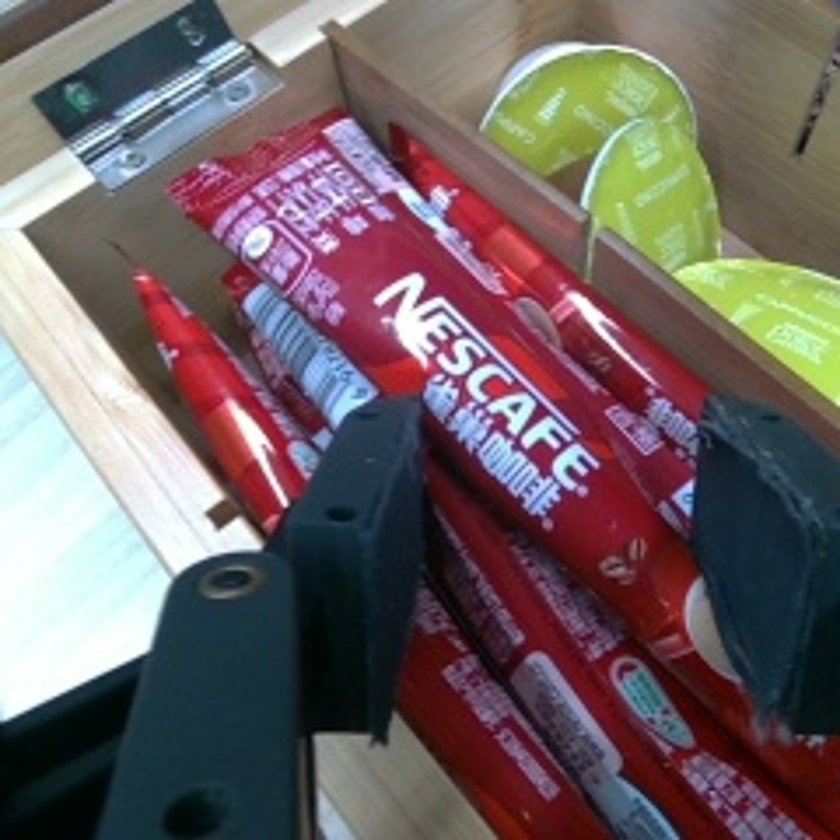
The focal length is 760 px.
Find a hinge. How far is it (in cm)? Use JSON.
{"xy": [145, 99], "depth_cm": 14.3}
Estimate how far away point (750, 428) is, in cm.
8.6
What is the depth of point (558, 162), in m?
0.171
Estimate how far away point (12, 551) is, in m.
0.184
